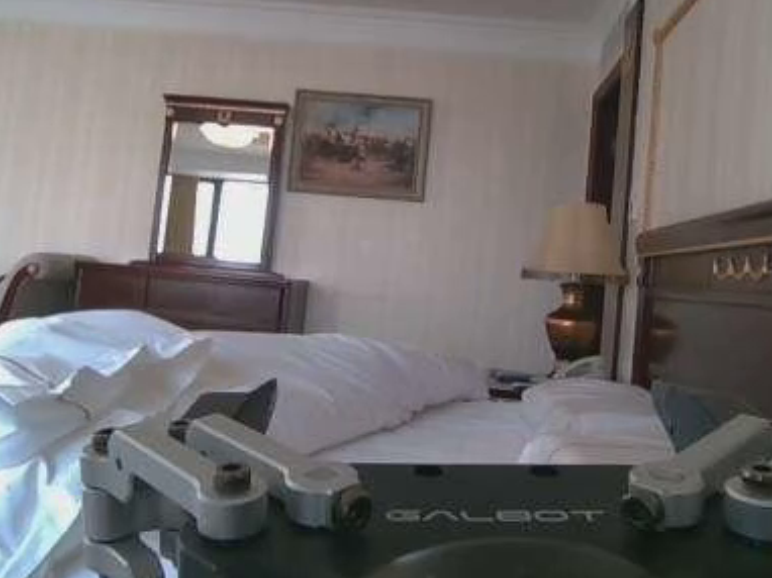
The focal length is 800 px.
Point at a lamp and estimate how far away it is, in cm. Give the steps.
Location: (581, 247)
Edges: (552, 208), (597, 342)
Apparent span = √((597 - 552)² + (342 - 208)²) = 141 px
Actual span ≈ 56.5 cm
Distance = focal length × actual span / apparent span = 800 × 56.5 / 141 = 320.6 cm
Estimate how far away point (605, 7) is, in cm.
421.1
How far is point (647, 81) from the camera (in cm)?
320.1
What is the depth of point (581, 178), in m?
4.511
